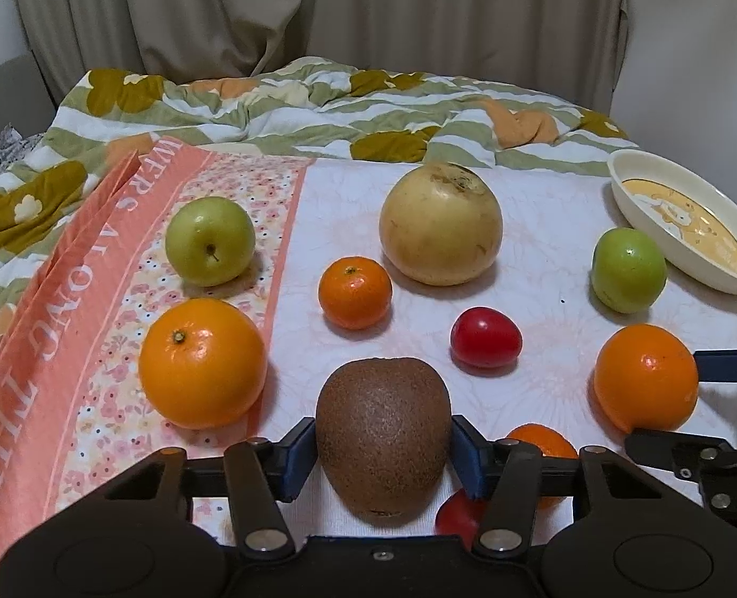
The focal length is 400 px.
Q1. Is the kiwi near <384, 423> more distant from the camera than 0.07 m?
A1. yes

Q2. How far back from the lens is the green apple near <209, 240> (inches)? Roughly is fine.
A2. 8 in

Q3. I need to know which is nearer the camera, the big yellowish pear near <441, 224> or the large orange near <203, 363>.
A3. the large orange

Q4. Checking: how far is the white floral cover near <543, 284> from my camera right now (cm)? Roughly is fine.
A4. 23 cm

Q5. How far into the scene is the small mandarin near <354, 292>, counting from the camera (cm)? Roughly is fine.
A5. 19 cm

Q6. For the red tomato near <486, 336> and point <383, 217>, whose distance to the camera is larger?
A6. point <383, 217>

